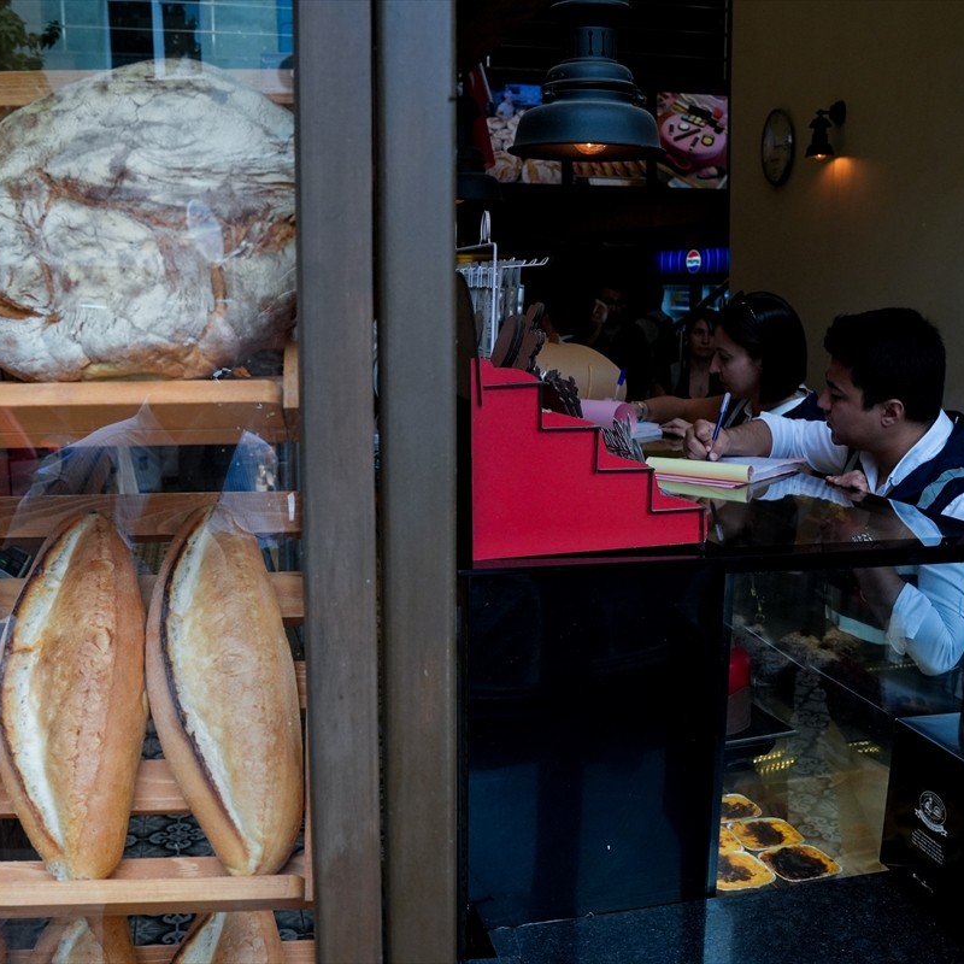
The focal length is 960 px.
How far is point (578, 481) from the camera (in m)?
1.335
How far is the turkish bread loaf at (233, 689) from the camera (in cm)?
97.1
